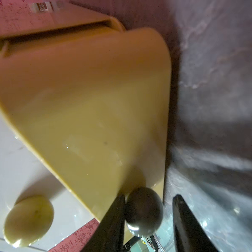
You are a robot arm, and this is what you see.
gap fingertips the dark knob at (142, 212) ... 0.010 metres
